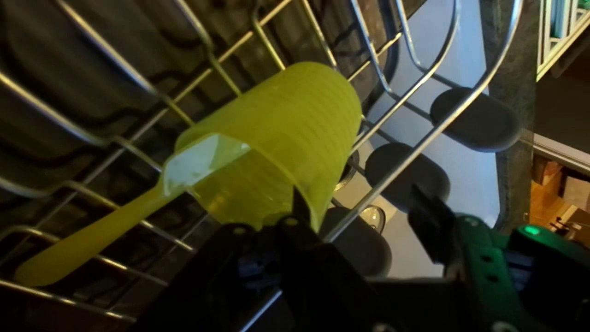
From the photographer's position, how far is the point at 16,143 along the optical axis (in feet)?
0.54

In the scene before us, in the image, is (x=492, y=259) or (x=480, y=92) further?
(x=480, y=92)

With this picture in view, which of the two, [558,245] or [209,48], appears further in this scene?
[209,48]

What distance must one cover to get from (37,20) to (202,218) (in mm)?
143

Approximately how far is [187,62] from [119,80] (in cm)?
3.7

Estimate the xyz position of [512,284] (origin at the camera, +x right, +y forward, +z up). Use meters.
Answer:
(0.055, 0.086, -0.030)

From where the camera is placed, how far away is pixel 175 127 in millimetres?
206

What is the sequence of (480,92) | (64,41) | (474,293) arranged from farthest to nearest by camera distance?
(480,92) > (64,41) > (474,293)

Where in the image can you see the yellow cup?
[309, 106]

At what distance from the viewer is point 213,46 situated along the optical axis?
197 mm

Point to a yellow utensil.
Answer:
(87,240)

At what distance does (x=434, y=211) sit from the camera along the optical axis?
0.455 ft

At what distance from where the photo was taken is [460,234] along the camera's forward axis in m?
0.12

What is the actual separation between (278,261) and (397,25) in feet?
0.71

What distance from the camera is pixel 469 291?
0.08m

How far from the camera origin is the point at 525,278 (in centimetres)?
11.5

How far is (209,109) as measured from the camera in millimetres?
214

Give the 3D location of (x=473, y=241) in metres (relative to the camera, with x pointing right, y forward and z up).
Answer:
(0.056, 0.107, -0.024)

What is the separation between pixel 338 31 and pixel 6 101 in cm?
19.3
